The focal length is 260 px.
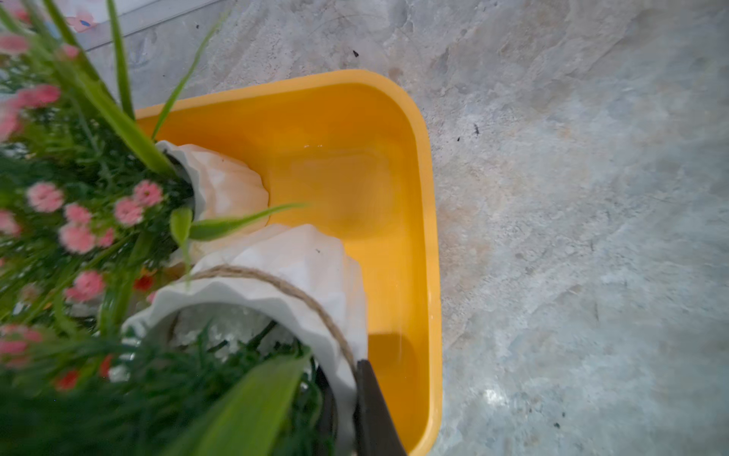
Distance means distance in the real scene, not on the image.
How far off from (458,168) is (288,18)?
18.7 centimetres

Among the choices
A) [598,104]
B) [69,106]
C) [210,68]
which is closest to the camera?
[69,106]

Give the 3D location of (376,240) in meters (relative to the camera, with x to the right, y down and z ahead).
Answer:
(0.023, 0.010, 0.213)

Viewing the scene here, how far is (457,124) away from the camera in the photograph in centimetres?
19.7

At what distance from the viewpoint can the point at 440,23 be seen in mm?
196

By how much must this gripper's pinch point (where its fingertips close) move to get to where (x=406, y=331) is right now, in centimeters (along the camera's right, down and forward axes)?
(4.7, 2.9, 11.6)

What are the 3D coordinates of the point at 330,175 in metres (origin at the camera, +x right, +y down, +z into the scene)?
(-0.015, -0.042, 0.218)

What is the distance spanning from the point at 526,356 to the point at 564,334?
3.1 centimetres

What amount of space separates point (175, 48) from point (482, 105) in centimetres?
28.1

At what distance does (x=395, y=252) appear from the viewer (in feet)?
0.690

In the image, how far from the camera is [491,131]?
0.193 m

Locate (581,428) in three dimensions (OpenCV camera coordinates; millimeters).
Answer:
(178, 142, 195)

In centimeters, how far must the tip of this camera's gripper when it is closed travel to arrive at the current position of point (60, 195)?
13.5

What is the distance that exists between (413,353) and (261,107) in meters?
0.199

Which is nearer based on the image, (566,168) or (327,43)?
(566,168)

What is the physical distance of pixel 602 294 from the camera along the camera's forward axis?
0.186 meters

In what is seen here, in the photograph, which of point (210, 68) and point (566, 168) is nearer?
point (566, 168)

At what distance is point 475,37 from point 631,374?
257mm

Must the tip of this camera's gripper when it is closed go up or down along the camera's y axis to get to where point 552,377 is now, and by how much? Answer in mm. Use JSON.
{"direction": "down", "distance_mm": 56}

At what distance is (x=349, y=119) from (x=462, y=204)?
0.346ft

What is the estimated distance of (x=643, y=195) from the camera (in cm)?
17.7

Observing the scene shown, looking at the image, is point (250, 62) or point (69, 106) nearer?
point (69, 106)

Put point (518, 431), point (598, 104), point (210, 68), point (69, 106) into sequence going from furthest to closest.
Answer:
point (210, 68), point (518, 431), point (598, 104), point (69, 106)

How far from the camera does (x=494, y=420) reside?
0.677 ft

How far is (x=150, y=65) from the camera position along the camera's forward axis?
9.83 inches

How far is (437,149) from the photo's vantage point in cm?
20.1

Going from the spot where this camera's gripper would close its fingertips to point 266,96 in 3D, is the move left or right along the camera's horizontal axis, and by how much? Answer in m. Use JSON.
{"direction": "left", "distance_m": 0.049}
